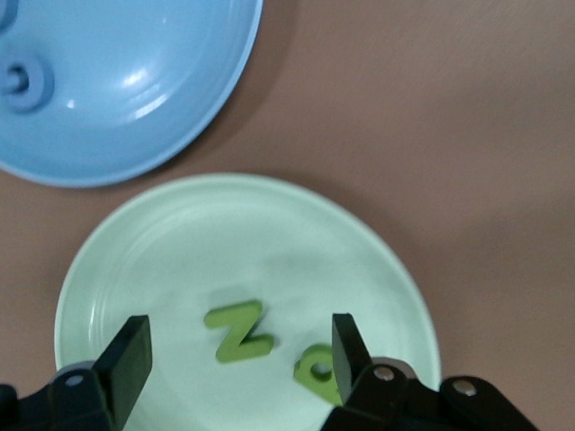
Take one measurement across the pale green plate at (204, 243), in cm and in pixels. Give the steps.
Real size ≈ 18.6 cm
Edge pixels: (59, 302), (423, 302)
Size in the image = 423 - 59 = 364 px
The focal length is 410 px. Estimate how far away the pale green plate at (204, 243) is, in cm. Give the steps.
Distance from the camera = focal length * real size / size in the image = 410 * 18.6 / 364 = 21.0 cm
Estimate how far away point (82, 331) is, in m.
0.227
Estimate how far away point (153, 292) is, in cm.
23.3
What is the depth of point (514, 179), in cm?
19.9
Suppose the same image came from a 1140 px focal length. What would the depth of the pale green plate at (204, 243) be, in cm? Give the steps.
Distance from the camera = focal length * real size / size in the image = 1140 * 18.6 / 364 = 58.3 cm
